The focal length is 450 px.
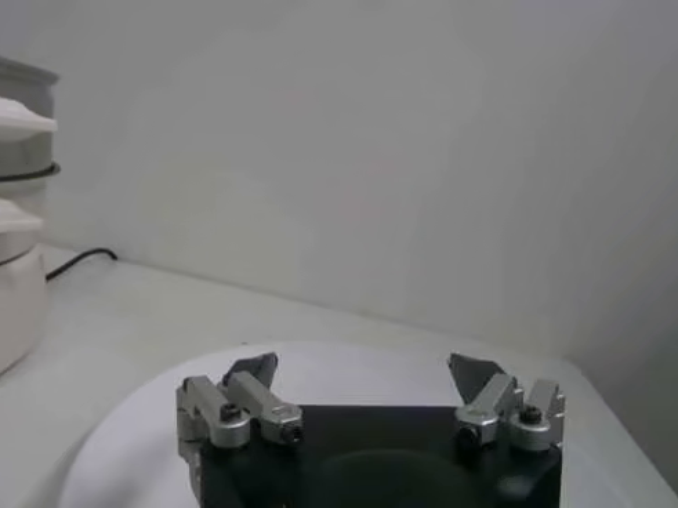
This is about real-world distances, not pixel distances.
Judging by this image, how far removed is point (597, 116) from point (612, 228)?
12.9 centimetres

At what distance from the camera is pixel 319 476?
0.418 ft

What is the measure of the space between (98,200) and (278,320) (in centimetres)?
31.4

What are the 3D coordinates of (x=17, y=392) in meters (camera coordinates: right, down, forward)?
(-0.232, 0.100, 0.324)

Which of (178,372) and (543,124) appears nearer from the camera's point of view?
(178,372)

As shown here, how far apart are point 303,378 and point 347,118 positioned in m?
0.316

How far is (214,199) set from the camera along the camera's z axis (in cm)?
59.2

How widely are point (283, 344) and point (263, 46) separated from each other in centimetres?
36.6

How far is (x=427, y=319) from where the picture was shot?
579 mm

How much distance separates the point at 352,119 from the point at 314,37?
0.106 meters

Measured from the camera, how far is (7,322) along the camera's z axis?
1.061ft

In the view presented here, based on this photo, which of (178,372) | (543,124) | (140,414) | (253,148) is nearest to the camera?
(140,414)

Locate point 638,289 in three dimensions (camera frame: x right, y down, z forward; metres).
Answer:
(0.357, 0.042, 0.532)

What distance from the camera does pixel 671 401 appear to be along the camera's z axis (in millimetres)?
558

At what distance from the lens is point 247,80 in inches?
22.09

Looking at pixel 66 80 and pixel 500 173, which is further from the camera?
pixel 66 80

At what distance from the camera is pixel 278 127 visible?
0.564 m

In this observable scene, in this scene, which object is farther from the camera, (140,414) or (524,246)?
(524,246)

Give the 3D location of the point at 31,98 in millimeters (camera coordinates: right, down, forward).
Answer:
(-206, -104, 302)

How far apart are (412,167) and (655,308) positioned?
337 millimetres

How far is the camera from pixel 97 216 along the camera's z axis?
625 millimetres

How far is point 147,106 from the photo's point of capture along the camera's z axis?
59.0 centimetres

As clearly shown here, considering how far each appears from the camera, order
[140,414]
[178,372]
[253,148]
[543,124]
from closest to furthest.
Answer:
[140,414], [178,372], [543,124], [253,148]
